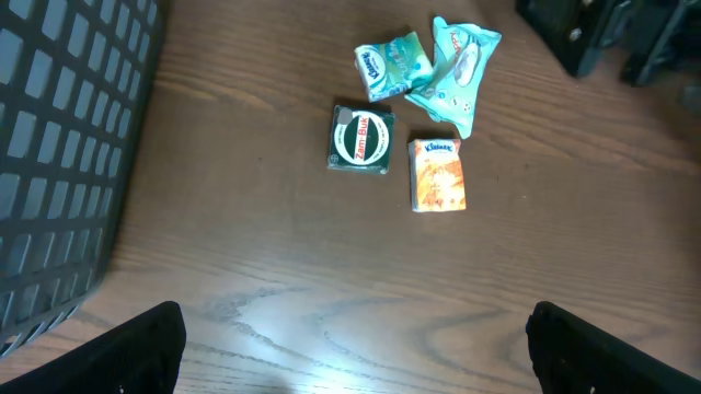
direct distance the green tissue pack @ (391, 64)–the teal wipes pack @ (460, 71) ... 7.2 centimeters.
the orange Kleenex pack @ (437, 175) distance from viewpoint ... 35.6 centimeters.
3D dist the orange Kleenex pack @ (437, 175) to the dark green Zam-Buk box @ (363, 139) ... 8.3 centimeters.
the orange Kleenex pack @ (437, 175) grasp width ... 5.3 centimeters.
